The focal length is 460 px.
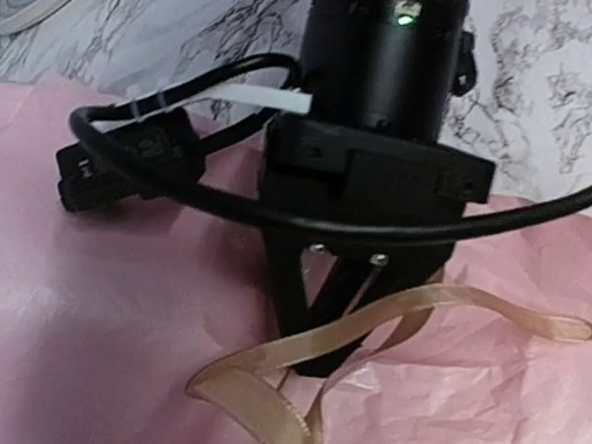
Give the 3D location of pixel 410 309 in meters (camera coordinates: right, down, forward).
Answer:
(0.042, 0.032, 0.164)

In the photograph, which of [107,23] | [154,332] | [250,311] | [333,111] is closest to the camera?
[333,111]

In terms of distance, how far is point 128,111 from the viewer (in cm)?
13.9

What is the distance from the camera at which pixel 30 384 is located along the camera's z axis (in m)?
0.152

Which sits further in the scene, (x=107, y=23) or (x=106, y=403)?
(x=107, y=23)

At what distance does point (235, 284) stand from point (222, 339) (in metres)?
0.025

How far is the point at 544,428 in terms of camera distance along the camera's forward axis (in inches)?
5.84

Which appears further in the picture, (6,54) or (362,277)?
(6,54)

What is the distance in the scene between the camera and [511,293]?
0.172 meters

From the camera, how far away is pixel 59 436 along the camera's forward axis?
0.533ft

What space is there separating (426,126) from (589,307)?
0.333ft

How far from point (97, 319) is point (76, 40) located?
0.298 meters

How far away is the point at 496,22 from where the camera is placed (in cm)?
25.6

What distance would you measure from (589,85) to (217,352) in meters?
0.248

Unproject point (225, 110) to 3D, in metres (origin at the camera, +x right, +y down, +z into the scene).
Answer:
(-0.043, -0.069, 0.279)

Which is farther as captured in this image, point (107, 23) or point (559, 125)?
point (107, 23)

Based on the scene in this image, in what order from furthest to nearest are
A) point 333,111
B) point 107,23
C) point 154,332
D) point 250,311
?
point 107,23, point 250,311, point 154,332, point 333,111

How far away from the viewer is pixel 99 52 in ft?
1.093

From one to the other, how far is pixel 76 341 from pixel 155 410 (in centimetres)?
4.3

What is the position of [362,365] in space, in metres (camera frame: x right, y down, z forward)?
(0.027, 0.058, 0.181)

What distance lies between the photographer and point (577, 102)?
22.5 centimetres

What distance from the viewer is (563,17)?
247mm
